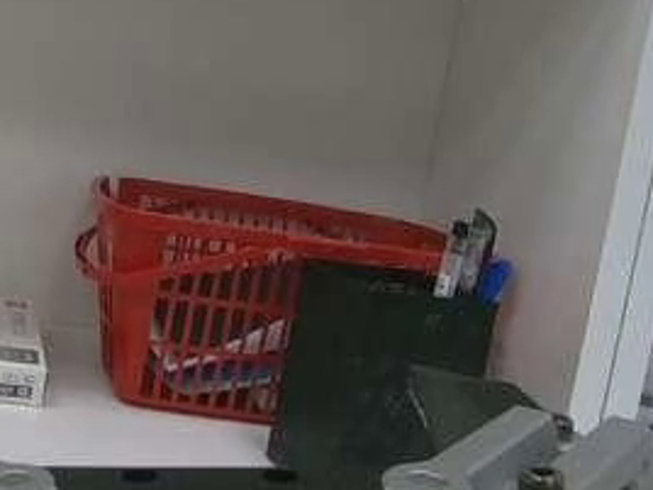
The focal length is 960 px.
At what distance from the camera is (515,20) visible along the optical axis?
25.55 inches

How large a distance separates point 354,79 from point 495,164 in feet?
0.430

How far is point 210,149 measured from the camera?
0.696m

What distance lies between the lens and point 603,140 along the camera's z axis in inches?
21.22

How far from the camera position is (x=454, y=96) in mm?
720

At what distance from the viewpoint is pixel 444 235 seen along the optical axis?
0.693 m

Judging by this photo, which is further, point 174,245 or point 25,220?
point 25,220

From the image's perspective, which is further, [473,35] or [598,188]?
[473,35]

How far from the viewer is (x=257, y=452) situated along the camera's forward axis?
1.728 ft

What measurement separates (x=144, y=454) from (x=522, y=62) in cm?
34.2

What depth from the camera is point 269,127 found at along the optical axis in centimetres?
70.6

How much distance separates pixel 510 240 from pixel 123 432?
10.42 inches

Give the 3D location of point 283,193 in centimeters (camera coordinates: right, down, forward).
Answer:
(-3.3, -3.9, 71.7)

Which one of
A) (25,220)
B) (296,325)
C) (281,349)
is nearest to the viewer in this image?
(296,325)

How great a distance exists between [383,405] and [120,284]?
0.159m

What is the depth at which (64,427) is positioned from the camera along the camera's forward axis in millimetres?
498

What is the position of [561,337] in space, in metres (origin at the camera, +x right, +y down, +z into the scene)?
(0.123, 0.048, 0.552)

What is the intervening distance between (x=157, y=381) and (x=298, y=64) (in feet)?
0.902

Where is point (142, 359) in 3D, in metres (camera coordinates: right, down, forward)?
(-0.104, 0.065, 0.539)

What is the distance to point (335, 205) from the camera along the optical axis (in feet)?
2.394

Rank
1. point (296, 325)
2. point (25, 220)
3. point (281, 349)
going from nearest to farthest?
1. point (296, 325)
2. point (281, 349)
3. point (25, 220)

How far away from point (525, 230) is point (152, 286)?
22.8 cm
